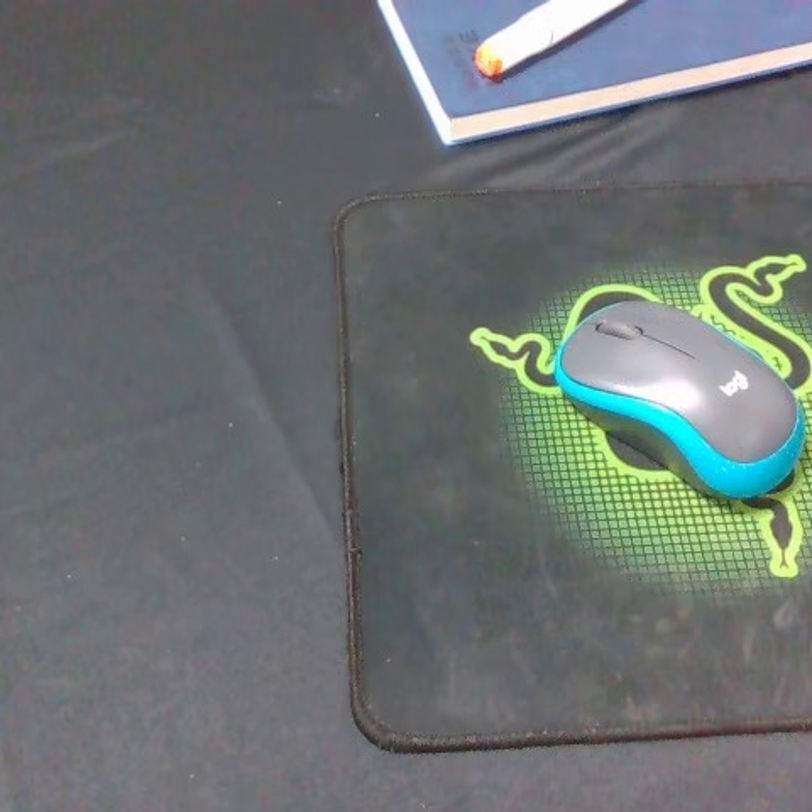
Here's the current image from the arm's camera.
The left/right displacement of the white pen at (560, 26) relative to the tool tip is 88 millimetres to the right.
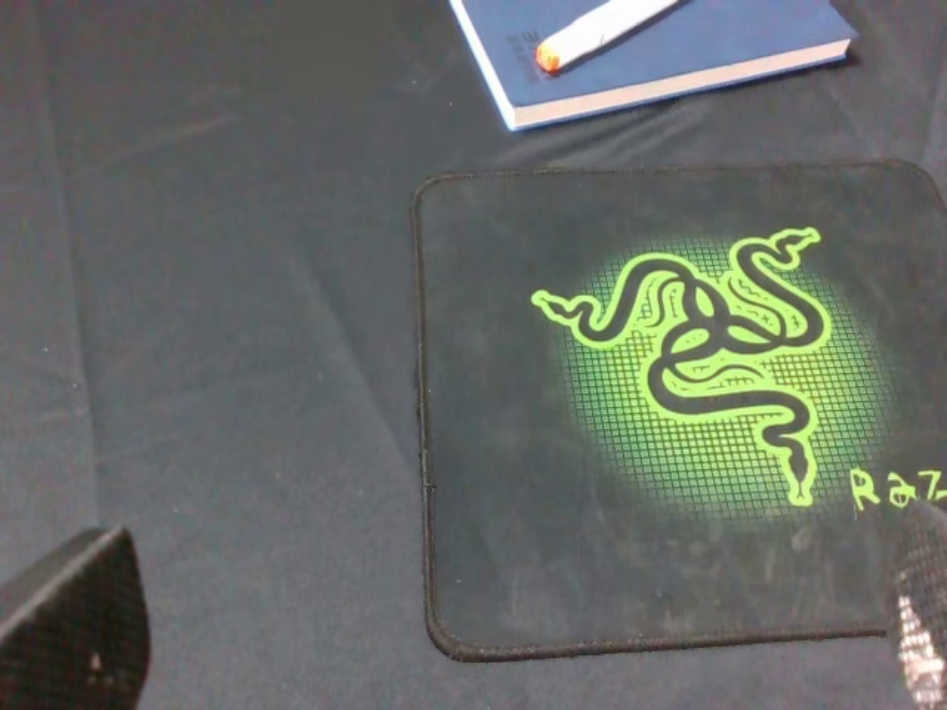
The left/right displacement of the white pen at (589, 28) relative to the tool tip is 58 millimetres to the right.
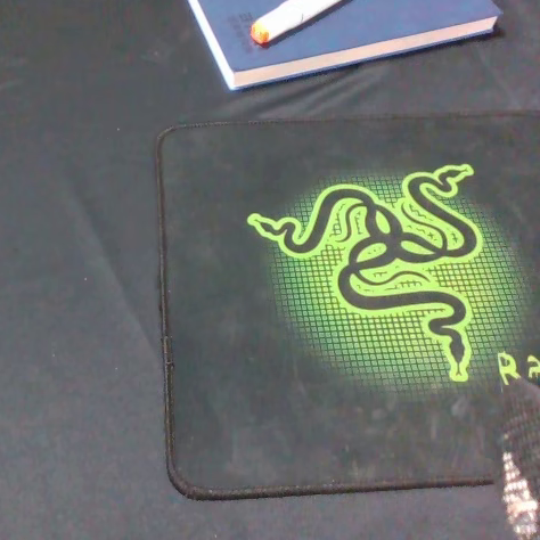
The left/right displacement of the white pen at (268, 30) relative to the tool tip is 58 millimetres to the right.
